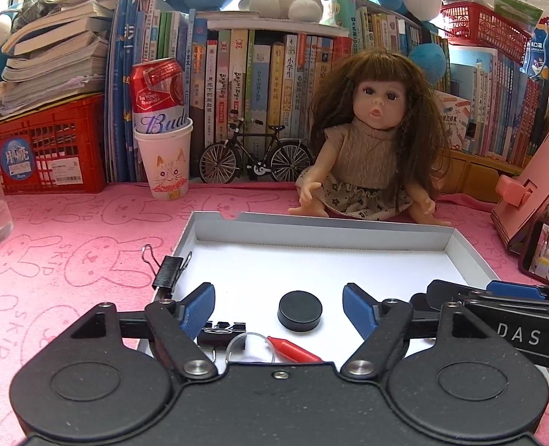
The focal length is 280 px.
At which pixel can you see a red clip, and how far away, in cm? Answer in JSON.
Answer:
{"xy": [295, 349], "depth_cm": 16.7}

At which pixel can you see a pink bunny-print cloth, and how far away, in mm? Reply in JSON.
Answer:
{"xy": [79, 254], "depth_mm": 238}

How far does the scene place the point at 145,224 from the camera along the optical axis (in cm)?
29.7

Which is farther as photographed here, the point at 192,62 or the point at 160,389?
the point at 192,62

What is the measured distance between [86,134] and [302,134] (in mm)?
327

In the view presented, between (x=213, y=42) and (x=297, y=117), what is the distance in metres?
0.171

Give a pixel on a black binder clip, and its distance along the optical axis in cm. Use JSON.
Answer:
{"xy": [223, 328], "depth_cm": 16.9}

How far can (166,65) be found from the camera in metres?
0.262

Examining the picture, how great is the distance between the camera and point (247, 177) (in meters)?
0.401

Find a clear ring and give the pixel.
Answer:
(251,345)

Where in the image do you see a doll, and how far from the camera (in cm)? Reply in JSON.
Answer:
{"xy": [368, 143], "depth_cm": 32.3}

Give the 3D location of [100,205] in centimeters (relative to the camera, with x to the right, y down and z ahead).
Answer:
(-24.0, -2.3, 32.6)

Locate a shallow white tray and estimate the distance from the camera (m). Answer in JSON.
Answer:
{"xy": [471, 260], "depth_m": 0.245}

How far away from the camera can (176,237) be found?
28.3 cm

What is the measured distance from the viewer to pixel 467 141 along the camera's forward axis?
1.307 feet

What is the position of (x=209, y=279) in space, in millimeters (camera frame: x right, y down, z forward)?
(-56, 49, 231)

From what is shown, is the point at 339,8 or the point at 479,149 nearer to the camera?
the point at 339,8

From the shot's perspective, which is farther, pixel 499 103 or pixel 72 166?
pixel 499 103

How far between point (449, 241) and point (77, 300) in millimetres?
398

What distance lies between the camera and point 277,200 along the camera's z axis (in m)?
0.375

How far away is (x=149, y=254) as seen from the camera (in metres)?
0.255

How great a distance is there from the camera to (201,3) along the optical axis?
313 mm

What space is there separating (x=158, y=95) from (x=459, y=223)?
46.1 cm
